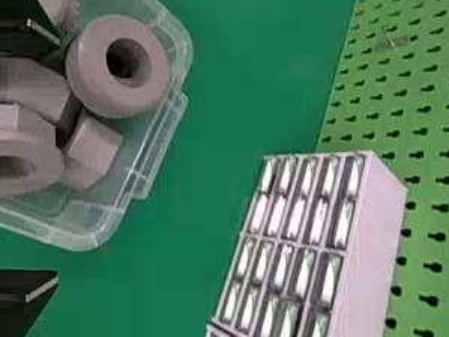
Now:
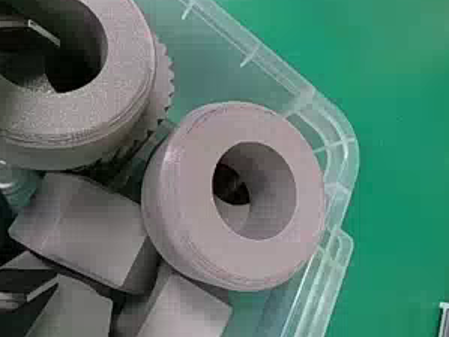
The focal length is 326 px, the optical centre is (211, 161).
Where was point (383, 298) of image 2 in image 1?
[227, 153]
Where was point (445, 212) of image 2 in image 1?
[274, 102]
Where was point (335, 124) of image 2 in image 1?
[180, 33]
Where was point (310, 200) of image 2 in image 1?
[159, 72]
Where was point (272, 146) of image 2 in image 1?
[138, 41]
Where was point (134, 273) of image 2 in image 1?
[65, 112]
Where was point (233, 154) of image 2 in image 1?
[118, 46]
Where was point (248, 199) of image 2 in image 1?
[130, 76]
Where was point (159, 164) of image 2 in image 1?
[77, 47]
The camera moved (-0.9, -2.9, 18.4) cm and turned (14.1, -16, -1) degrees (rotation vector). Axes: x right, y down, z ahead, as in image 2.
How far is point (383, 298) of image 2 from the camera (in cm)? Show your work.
Same point in image 1: (227, 153)
Lens distortion: small
Without the rotation = (227, 153) rotated by (-14.1, 16, 1) degrees = (324, 238)
Shift in y = 238 - 298 = -60 px
Pixels from centre = 238 - 161 = 77 px
Depth = (focal length · move down - pixels from centre · move ahead) / shift = (326 · (-2.9) - 77 · 18.4) / (-60) = (-945.4 - 1416.8) / (-60) = -2362.2 / (-60) = 39.4 cm
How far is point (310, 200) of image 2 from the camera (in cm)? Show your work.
Same point in image 1: (159, 72)
Lens distortion: small
Without the rotation = (159, 72) rotated by (-14.1, 16, 1) degrees = (252, 155)
Shift in x = 252 - 310 = -58 px
Pixels from centre = 252 - 211 = 41 px
Depth = (focal length · move right - pixels from centre · move ahead) / shift = (326 · (-0.9) - 41 · 18.4) / (-58) = (-293.4 - 754.4) / (-58) = -1047.8 / (-58) = 18.1 cm
